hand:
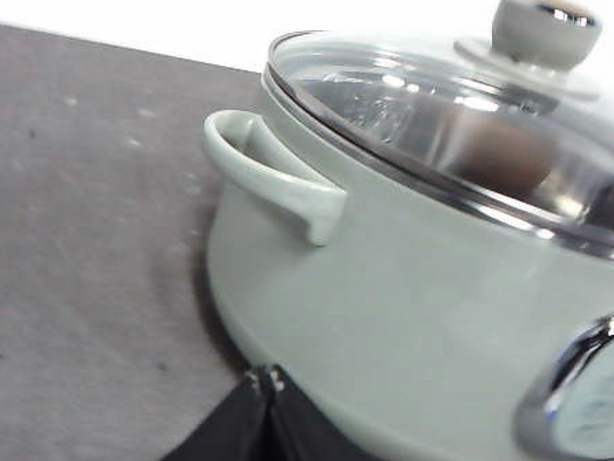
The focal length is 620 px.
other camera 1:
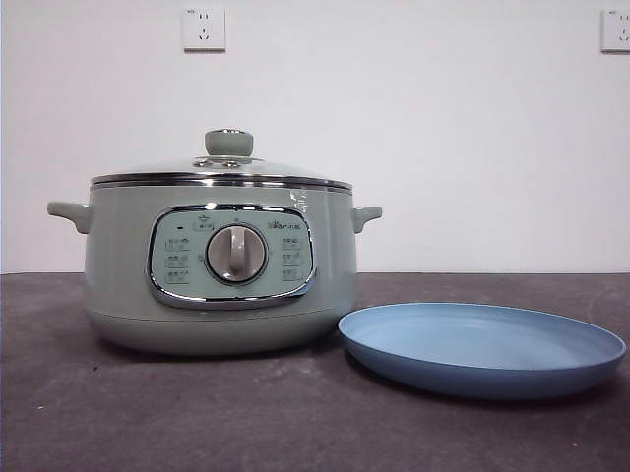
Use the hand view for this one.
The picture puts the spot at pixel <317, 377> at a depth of 25.9 cm.
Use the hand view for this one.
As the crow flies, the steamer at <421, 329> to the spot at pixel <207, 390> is 11.5 cm.
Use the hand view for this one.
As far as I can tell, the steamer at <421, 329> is 23.0 cm from the camera.
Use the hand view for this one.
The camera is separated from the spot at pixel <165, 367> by 29.5 cm.
